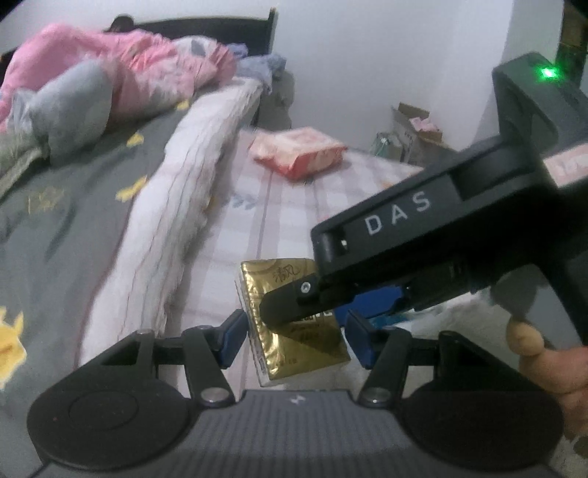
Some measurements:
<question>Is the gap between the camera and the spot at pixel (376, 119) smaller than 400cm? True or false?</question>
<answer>true</answer>
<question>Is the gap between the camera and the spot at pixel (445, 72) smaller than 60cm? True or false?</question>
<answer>false</answer>
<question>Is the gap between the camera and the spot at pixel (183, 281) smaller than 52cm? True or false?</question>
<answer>true</answer>
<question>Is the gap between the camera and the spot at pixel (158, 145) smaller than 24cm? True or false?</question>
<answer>false</answer>
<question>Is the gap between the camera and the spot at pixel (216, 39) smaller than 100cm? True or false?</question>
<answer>false</answer>
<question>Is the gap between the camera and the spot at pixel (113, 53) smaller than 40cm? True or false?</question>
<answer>false</answer>
